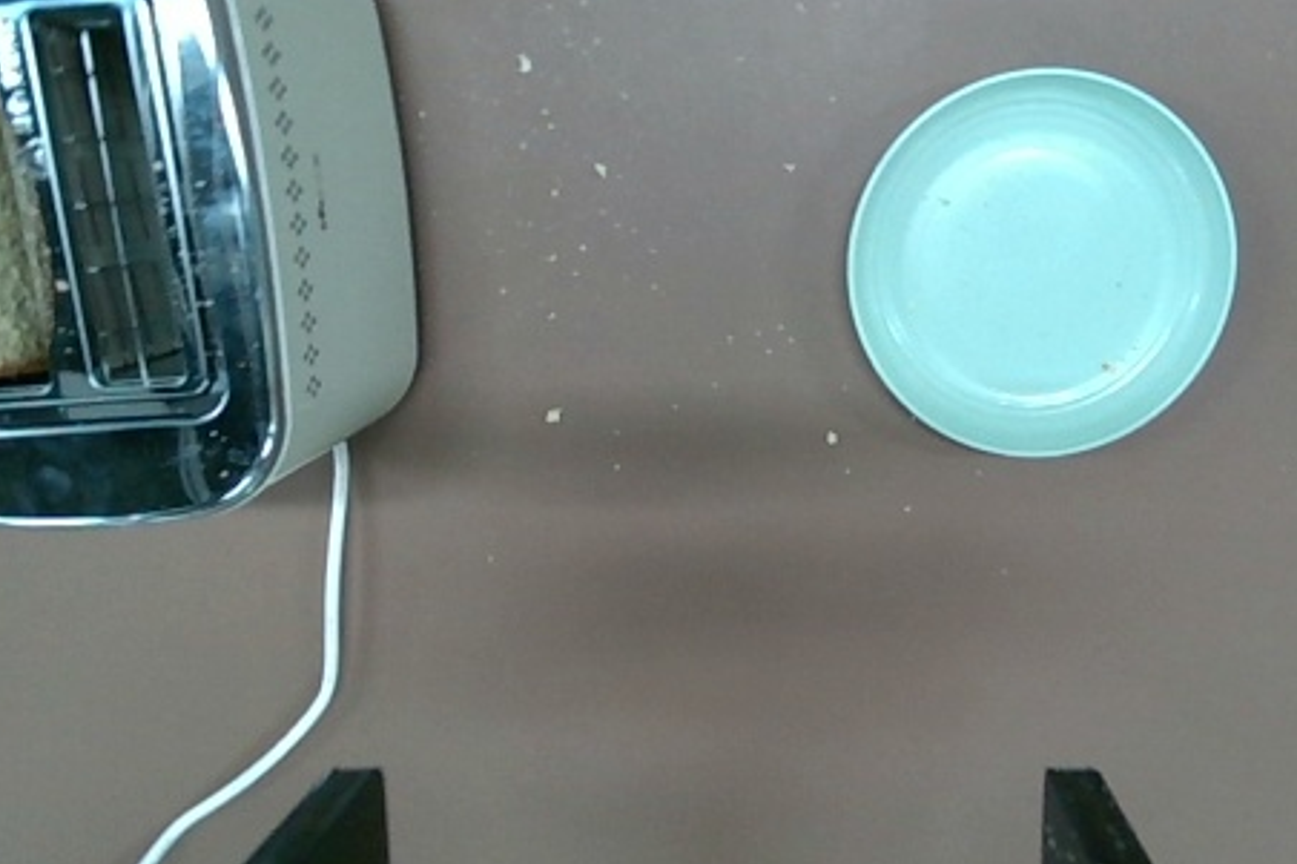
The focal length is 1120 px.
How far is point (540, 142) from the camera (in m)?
0.58
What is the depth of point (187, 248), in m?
0.41
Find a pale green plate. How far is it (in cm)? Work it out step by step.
Position in the image: (1045, 259)
Edge pixels: (847, 264), (1235, 264)
Span in the image = 1235 - 847 = 388 px
True span ~ 19.7 cm
Depth = focal length * true span / span in the image = 1120 * 19.7 / 388 = 56.9 cm
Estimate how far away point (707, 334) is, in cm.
59.6
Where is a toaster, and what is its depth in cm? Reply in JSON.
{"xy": [294, 219], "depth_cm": 43.4}
